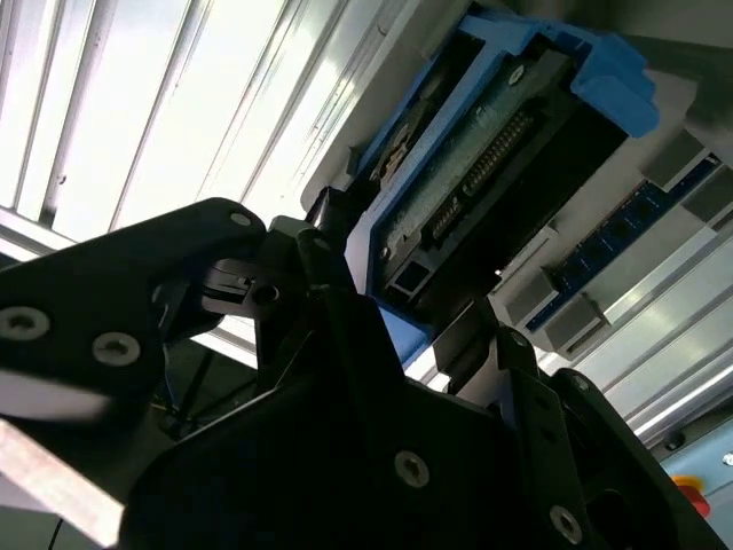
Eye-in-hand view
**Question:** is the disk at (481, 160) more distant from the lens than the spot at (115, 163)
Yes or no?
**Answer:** No.

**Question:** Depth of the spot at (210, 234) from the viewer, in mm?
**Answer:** About 95 mm.

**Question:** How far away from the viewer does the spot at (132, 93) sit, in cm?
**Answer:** About 24.4 cm.

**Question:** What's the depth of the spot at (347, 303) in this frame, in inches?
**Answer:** About 3.6 in.

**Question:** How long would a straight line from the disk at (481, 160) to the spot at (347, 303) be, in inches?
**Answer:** About 1.8 in.

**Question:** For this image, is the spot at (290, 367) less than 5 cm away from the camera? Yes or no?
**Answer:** No.

